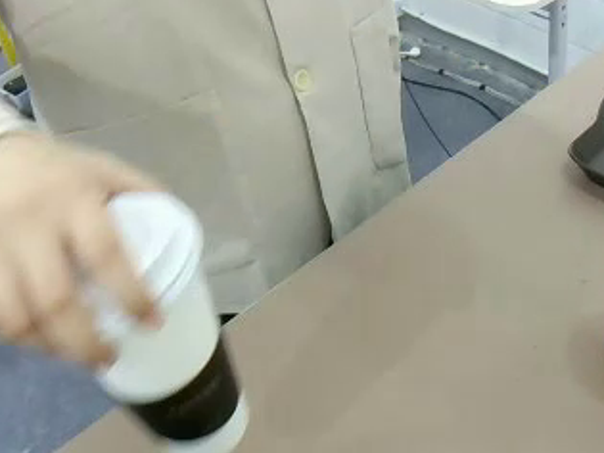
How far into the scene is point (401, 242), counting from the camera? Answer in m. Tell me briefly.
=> That's 0.655 m.
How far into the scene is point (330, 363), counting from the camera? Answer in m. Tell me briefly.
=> That's 0.563 m.
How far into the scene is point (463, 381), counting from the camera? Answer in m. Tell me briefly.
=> That's 0.534 m.
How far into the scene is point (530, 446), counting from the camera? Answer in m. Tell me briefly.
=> That's 0.484 m.
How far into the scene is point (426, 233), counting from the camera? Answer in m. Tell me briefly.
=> That's 0.659 m.
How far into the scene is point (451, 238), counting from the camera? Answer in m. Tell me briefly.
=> That's 0.649 m.
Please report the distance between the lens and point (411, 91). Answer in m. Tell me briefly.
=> 2.506 m from the camera.
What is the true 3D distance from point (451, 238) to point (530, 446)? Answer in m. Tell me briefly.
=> Best guess: 0.226 m.
